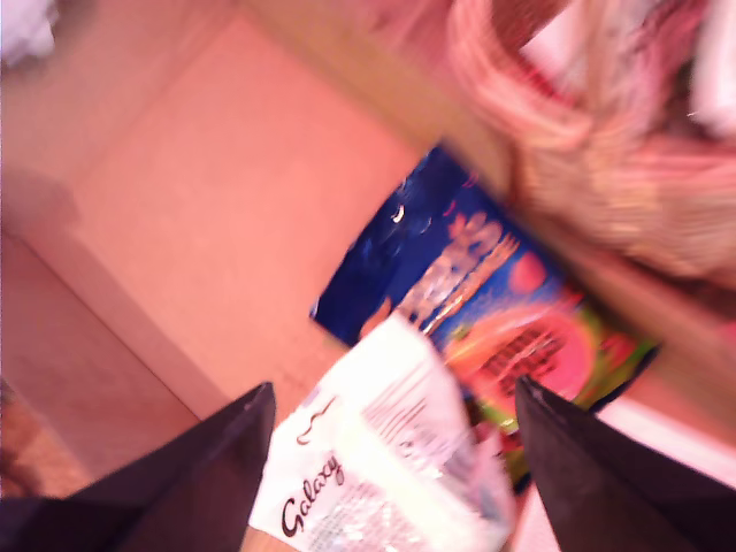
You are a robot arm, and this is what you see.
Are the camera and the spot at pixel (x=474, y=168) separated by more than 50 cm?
Nope

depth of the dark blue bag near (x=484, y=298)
26.1 cm

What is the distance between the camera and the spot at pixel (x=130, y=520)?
7.3 cm

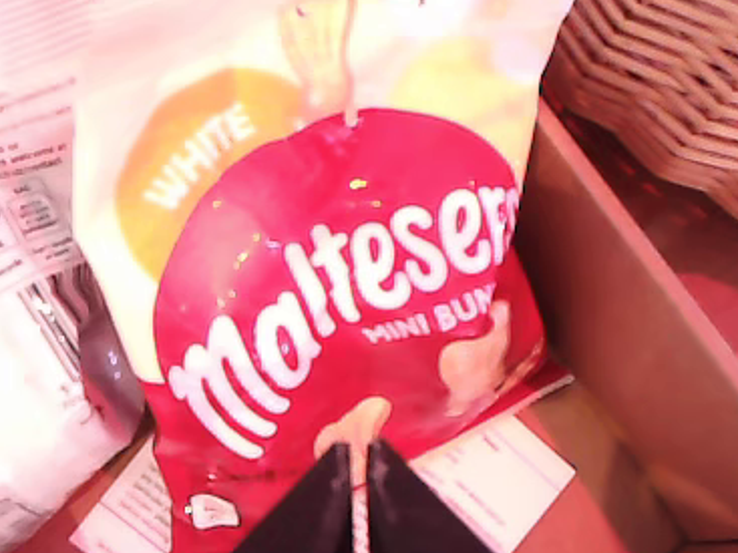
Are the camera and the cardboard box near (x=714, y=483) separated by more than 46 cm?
Nope

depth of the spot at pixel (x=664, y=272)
22.0 cm

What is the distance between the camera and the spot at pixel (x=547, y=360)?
27.1 cm

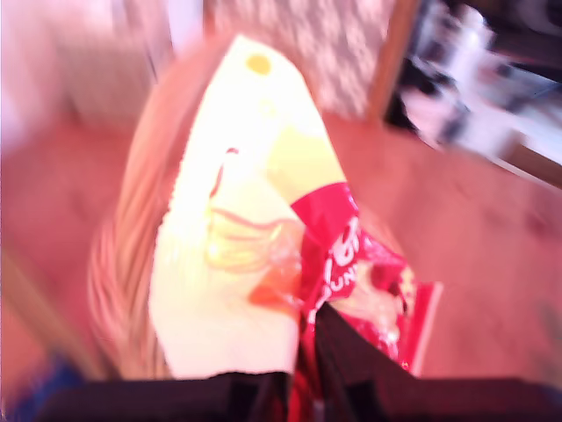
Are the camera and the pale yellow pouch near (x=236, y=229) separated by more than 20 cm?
Nope

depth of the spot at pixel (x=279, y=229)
12.6 cm

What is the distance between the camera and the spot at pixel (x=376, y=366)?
8.3 cm

